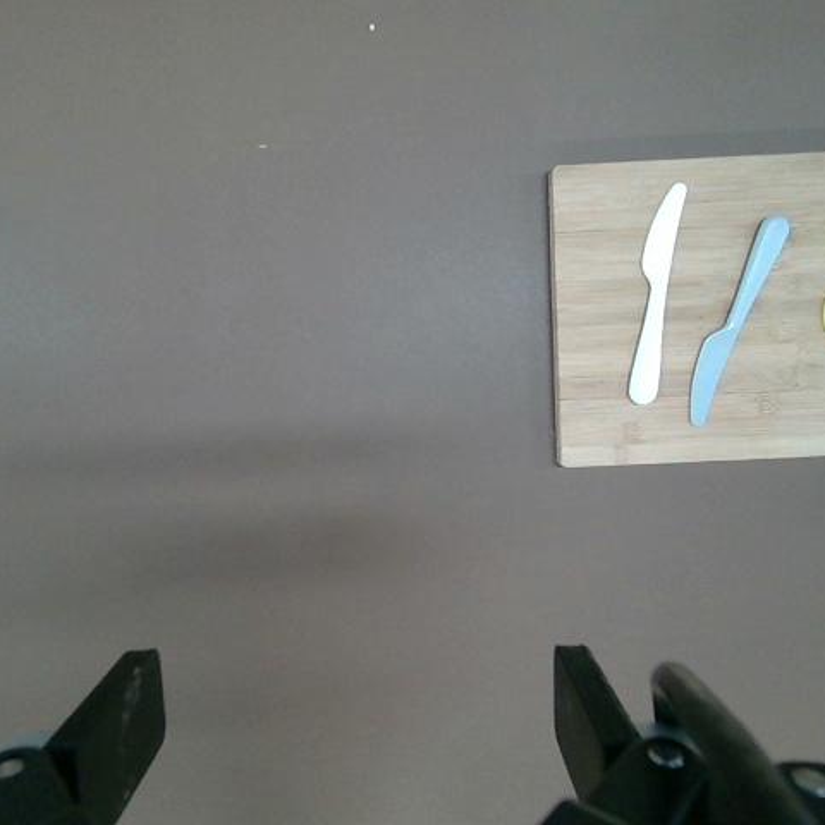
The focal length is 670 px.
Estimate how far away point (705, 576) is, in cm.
55.7
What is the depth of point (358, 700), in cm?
57.2
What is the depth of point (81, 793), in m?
0.11
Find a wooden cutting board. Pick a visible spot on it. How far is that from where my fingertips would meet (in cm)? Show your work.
Where the fingertips would meet: at (357, 657), depth: about 16.4 cm
Wooden cutting board: at (796, 394), depth: about 52.7 cm
Ahead = object depth - fingertip depth = 52.7 - 16.4 = 36.3 cm
Right of the fingertips: about 32.6 cm
Down from the fingertips: about -7.6 cm
Straight-line distance = sqrt(ahead^2 + right^2 + down^2) = sqrt(36.3^2 + 32.6^2 + (-7.6)^2) = 49.4 cm
